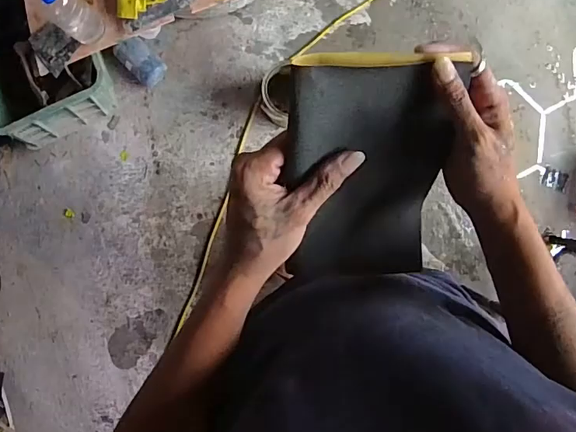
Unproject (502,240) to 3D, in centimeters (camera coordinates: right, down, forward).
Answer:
(17.4, 2.4, 36.3)

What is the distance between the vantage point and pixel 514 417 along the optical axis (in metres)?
0.24

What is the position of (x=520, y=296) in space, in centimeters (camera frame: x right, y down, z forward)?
(19.5, 7.4, 36.9)

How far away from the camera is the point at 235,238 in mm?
369

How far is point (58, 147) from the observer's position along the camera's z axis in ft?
4.62

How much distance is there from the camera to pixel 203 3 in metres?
0.99

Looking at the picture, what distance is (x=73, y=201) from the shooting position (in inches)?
56.01

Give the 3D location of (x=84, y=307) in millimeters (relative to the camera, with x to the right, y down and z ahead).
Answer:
(-669, 319, 1466)

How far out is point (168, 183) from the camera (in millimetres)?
1441

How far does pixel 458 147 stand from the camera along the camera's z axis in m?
0.34

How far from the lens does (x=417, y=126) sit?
1.172 feet

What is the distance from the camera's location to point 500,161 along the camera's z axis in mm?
331
